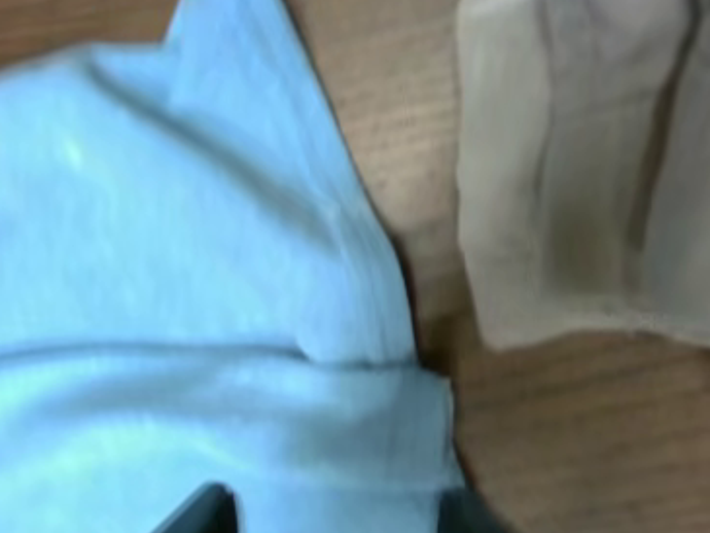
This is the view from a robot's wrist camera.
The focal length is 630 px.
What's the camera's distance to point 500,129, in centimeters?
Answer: 15.1 centimeters
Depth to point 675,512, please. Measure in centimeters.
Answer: 19.0 centimeters
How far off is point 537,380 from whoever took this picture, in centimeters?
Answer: 19.1 centimeters
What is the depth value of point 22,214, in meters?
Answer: 0.211 meters
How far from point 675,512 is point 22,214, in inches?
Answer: 9.1 inches
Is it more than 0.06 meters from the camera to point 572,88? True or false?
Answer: true
